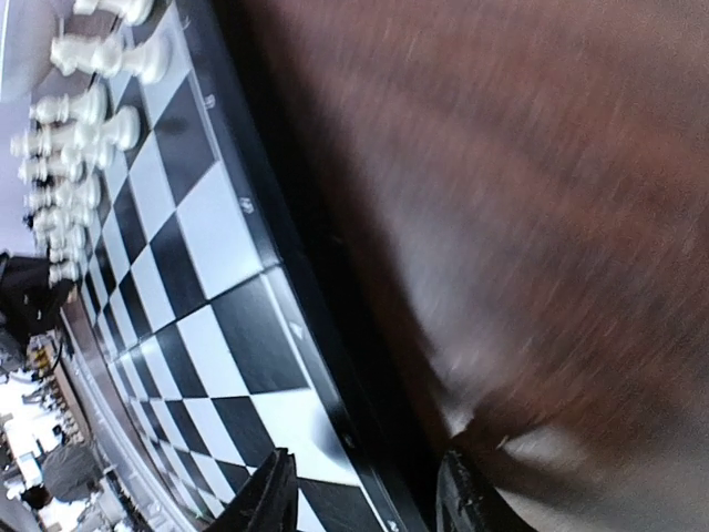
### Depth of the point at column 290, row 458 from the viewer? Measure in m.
0.091 meters

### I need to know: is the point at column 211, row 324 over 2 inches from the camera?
Yes

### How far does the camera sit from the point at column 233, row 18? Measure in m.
0.093 meters

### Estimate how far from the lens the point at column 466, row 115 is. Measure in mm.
66 millimeters

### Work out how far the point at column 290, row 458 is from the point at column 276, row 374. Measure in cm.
2.5 centimeters

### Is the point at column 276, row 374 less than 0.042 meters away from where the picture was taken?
No

